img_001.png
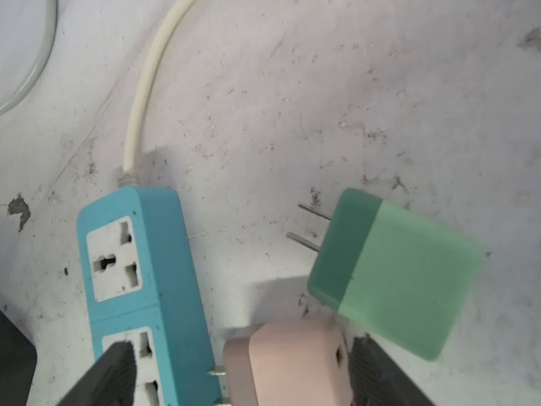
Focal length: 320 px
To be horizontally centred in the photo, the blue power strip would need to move right.
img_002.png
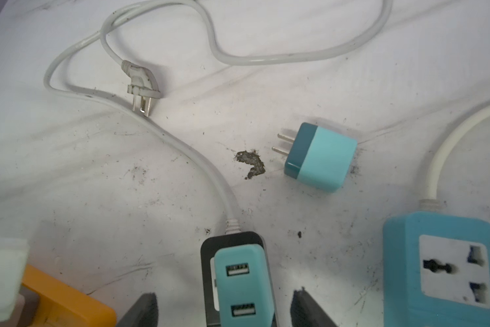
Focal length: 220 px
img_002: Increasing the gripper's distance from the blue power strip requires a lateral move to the left.
